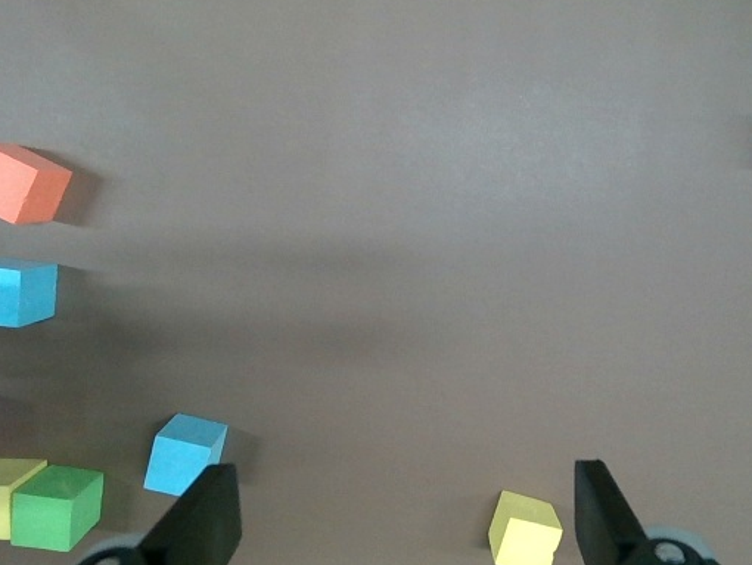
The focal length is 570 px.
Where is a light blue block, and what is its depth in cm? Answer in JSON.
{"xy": [188, 444], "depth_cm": 59.3}
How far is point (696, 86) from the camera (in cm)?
62.6
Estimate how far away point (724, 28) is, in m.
0.620
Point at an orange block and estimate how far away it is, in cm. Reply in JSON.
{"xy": [18, 186], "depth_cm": 55.0}
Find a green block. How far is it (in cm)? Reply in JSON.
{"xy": [56, 505], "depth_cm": 59.1}
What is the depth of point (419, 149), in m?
0.622
